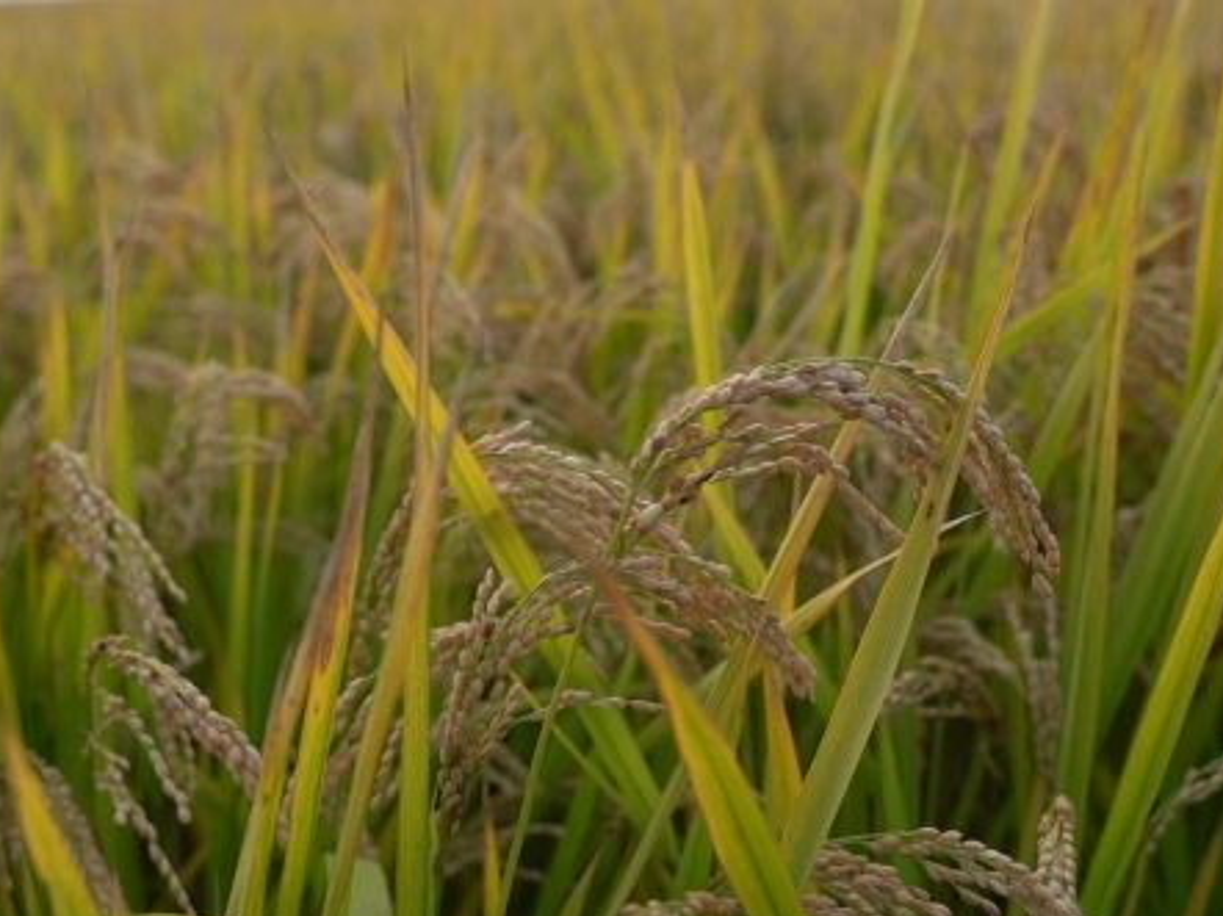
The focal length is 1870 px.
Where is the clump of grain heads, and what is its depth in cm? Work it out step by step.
Position in the image: (850, 399)
Endpoints: (662, 416), (1027, 477)
Apparent size = √((1027 - 662)² + (477 - 416)²) = 370 px
True size ≈ 13.0 cm
Depth = focal length × true size / apparent size = 1870 × 13.0 / 370 = 65.7 cm
